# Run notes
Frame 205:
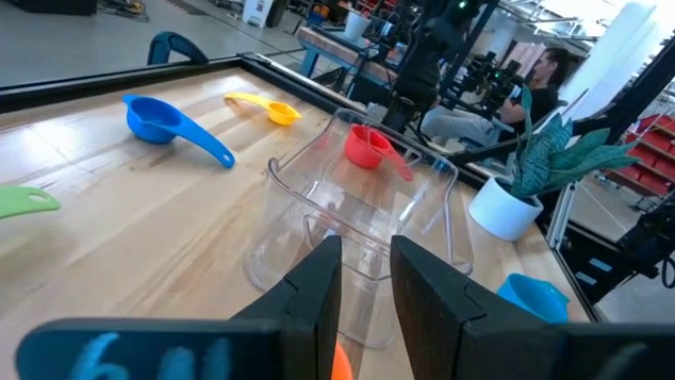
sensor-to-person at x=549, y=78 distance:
272.5 cm
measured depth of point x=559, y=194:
68.2 cm
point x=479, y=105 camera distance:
201.4 cm
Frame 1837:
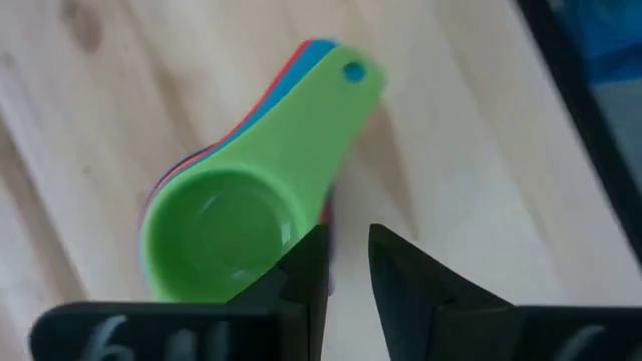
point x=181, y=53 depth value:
19.7 cm
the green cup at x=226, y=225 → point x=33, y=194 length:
14.0 cm
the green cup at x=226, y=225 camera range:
14.2 cm
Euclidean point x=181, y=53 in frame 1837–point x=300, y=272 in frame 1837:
18.0 cm
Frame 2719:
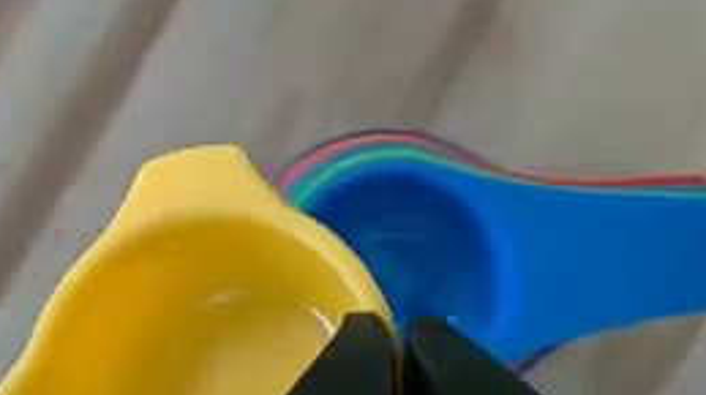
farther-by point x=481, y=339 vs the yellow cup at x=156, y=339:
9.8 cm
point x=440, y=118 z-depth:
30.8 cm
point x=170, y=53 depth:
30.7 cm
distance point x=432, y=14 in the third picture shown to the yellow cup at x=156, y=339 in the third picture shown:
21.0 cm
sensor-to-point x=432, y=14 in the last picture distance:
31.3 cm
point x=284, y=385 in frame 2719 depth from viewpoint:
12.7 cm
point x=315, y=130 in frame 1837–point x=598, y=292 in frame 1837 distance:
21.3 cm
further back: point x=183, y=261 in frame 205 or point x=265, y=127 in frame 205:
point x=265, y=127 in frame 205
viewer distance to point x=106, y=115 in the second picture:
19.4 cm
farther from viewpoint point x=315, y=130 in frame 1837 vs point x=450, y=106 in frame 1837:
point x=450, y=106 in frame 1837
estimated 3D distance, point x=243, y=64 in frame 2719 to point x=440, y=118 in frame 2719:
7.1 cm
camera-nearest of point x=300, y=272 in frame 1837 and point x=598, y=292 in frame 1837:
point x=300, y=272 in frame 1837
